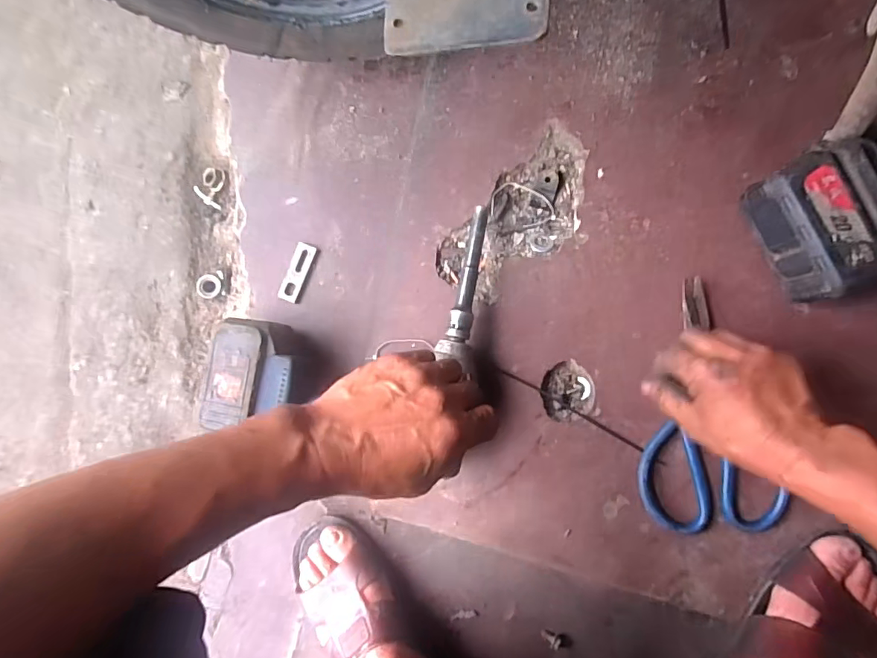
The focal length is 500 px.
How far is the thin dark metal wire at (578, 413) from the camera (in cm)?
48.1
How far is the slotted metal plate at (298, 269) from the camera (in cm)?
52.3
